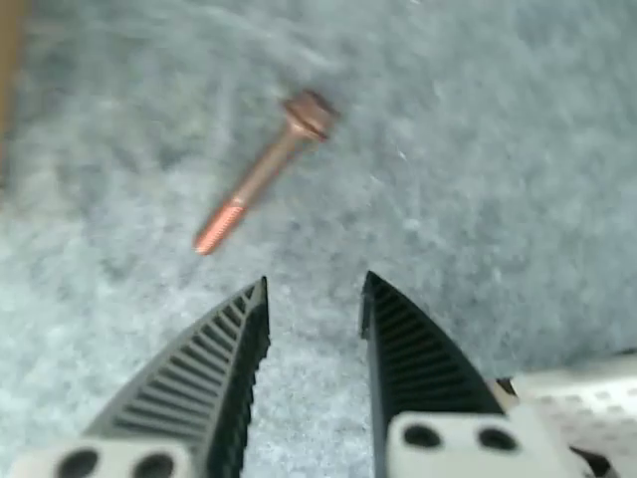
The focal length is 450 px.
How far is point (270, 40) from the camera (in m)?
0.153
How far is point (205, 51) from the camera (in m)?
0.157
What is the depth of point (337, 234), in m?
0.171
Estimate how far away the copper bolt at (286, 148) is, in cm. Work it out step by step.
Actual span ≈ 6.1 cm
Edge pixels: (231, 231), (321, 97)
Span in pixels = √((321 − 231)² + (231 − 97)²) = 161 px
Distance from the camera = focal length × actual span / span in pixels = 450 × 6.1 / 161 = 17.0 cm
